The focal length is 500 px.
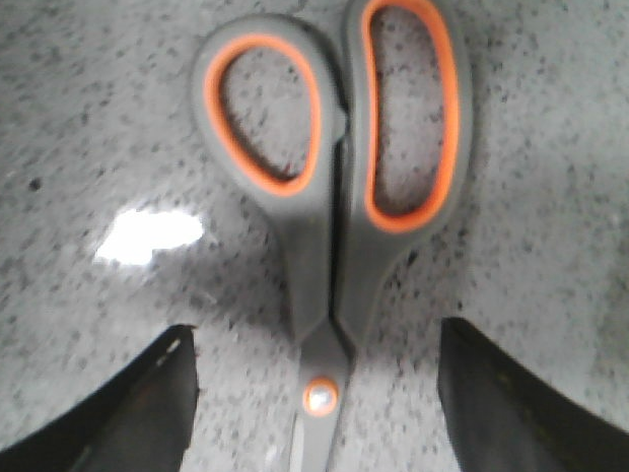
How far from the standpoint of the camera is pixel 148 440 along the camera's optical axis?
8.7 cm

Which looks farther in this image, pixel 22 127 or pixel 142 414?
pixel 22 127

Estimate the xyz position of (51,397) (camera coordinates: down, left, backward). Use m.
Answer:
(0.051, 0.084, -0.161)

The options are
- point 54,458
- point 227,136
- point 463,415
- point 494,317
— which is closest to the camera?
point 54,458

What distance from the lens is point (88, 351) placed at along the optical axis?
0.16 m

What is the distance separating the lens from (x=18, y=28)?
14.0 cm

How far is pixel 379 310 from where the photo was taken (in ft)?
0.52

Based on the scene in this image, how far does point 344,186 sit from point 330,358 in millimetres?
53

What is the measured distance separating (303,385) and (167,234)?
6.2cm

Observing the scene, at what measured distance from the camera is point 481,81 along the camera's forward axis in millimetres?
147

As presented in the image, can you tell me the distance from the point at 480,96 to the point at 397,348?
0.08 metres

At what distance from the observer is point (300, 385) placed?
0.511ft

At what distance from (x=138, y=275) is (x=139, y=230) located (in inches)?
0.55

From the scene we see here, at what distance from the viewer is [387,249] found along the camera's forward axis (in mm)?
145

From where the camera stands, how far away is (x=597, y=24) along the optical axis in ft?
0.48

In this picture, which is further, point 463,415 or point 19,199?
point 19,199

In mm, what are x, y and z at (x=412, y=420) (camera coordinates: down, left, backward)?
(61, -32, -167)

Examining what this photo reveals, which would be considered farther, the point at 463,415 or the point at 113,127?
the point at 113,127

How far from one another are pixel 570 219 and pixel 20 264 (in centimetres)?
17.0

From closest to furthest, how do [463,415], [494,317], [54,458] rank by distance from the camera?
[54,458] < [463,415] < [494,317]

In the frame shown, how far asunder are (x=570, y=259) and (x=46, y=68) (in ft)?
0.55

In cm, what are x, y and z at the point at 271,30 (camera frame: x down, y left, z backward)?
(-5.5, 1.2, -13.3)

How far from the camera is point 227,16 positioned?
141mm
